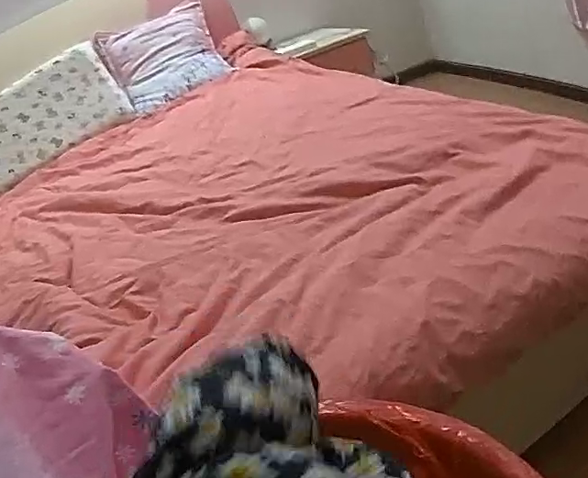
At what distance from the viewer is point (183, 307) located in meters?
0.855

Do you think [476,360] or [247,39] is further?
[247,39]

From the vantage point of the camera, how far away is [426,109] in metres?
1.284

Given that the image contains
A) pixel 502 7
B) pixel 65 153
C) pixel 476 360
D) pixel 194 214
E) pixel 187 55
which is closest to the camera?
pixel 476 360

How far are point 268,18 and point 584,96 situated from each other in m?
1.451

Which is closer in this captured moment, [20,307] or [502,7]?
[20,307]

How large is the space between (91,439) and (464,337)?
0.438 metres

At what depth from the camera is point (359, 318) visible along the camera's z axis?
706 mm

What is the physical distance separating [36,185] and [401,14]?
2.043 meters

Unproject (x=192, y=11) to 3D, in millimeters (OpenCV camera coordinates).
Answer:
(-395, -952, 2179)

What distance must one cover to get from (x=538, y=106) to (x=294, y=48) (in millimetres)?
1090

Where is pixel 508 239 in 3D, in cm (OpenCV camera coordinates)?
(30.1, -1.0, 76.1)

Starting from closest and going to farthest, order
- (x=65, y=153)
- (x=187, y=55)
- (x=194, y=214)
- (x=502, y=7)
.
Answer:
(x=194, y=214) < (x=65, y=153) < (x=187, y=55) < (x=502, y=7)

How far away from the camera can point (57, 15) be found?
1.989 metres

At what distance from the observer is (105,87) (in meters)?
1.993

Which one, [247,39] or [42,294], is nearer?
[42,294]

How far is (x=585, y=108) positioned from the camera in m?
2.234

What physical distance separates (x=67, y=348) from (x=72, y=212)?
1.000 meters

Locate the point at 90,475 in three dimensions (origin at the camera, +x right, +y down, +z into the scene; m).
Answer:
(-0.187, 0.211, 0.459)

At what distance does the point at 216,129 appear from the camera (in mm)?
1610

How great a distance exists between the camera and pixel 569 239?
2.409 feet

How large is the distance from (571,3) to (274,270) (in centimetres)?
194.3

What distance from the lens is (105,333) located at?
0.858 meters
